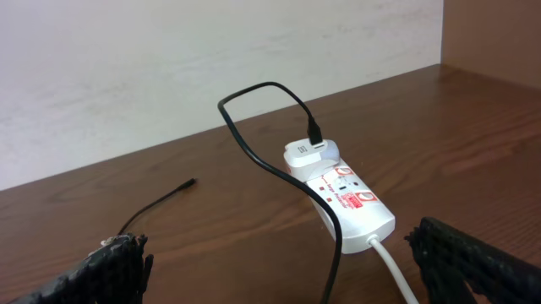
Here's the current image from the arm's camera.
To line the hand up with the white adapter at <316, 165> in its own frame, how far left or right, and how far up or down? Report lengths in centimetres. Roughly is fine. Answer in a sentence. Aligning the claw with the white adapter at <316, 165> in the tool frame takes 6cm to the right and 9cm down.
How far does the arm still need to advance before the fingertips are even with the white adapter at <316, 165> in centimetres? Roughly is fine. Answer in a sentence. The approach depth from the fingertips to the white adapter at <316, 165> is about 23cm.
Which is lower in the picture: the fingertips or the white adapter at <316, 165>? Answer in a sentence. In the picture, the fingertips appear lower than the white adapter at <316, 165>.
